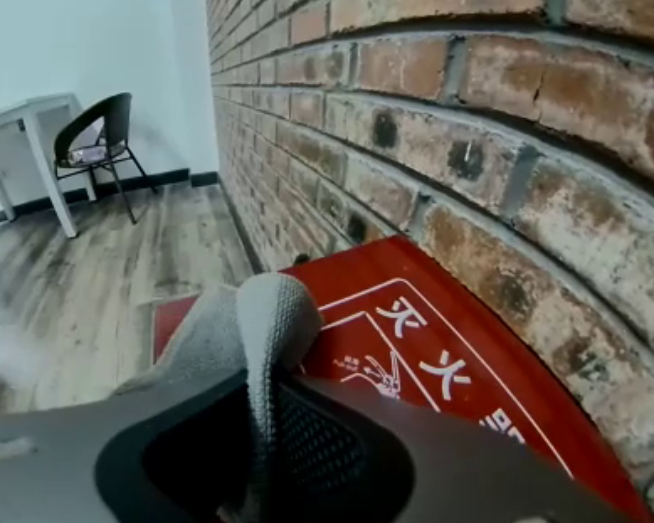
In this image, the depth of the cloth at x=251, y=332 is roughly 10.4 cm.
The red box at x=449, y=380 appears at a camera distance of 11.7 cm.
The camera is separated from the surface at x=27, y=224 by 97.6 cm.
The surface at x=296, y=105 is at a depth of 36.1 cm.
The distance between the lens and the surface at x=133, y=308 is 71.5 cm.
